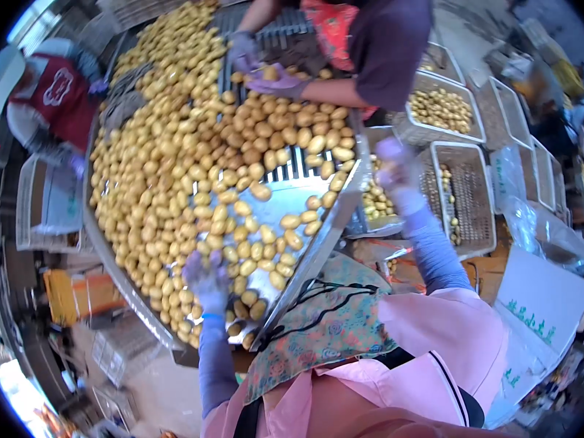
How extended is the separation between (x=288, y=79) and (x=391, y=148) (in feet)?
1.189

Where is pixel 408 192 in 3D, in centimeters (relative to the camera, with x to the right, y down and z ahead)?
(20.0, -4.6, 34.9)

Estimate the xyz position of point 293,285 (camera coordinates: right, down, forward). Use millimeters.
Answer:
(4, 170, 552)

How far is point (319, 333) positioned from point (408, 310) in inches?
5.21

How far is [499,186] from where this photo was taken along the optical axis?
3.516 feet

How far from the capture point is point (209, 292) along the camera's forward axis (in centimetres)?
53.1

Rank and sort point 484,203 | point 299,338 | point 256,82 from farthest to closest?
point 484,203 > point 256,82 > point 299,338

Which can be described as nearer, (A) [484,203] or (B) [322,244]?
(B) [322,244]

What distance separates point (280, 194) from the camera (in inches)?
23.55

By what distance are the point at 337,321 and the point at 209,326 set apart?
12.93 inches

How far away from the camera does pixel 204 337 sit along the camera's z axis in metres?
0.453

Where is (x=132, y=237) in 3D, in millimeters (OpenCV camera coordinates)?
(-492, 56, 560)

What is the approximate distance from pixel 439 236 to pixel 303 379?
0.346 m

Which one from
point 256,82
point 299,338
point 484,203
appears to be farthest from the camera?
point 484,203

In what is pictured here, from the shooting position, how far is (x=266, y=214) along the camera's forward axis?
1.968ft

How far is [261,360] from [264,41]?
0.946 meters

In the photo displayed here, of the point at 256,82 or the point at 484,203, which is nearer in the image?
the point at 256,82

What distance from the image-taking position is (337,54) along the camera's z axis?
1.412 ft

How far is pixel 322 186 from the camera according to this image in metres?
0.589

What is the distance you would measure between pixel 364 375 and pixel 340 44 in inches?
23.29

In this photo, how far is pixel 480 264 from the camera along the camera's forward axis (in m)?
0.828

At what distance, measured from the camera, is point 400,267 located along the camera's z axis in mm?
1151
